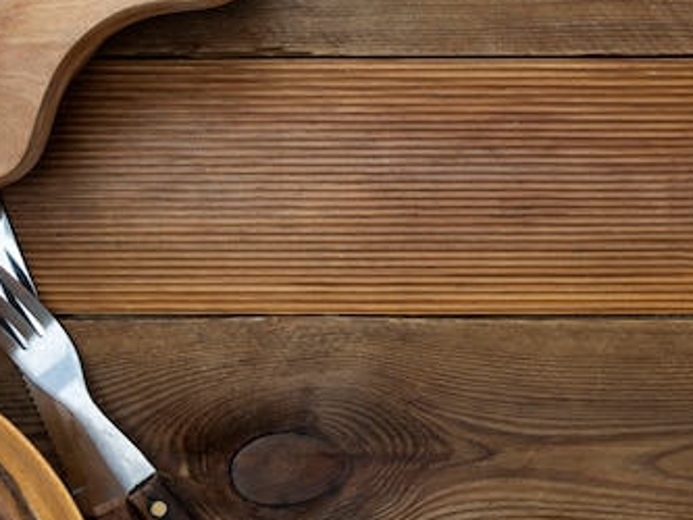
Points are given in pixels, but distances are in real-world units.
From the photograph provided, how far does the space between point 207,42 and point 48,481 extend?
24 centimetres

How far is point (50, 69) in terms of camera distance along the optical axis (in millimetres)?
570

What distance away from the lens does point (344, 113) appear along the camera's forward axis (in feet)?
2.02

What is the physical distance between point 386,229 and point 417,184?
0.03 m

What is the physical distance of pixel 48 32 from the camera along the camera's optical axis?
57cm

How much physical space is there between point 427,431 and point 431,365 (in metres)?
0.04

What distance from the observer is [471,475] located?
0.61 metres

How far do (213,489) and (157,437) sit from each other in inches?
1.6

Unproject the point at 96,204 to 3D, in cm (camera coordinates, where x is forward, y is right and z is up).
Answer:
(63, -13, 3)

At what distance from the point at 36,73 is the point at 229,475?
230 millimetres

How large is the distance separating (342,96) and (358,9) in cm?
5

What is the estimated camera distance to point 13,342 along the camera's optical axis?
61 centimetres

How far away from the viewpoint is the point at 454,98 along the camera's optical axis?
611 mm

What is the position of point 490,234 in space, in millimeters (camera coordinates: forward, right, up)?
(610, 76, 14)

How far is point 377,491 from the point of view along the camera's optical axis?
0.62 m

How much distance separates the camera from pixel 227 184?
0.62 m

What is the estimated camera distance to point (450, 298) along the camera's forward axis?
24.1 inches

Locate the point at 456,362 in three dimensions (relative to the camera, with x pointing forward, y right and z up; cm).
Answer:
(61, 6, -6)
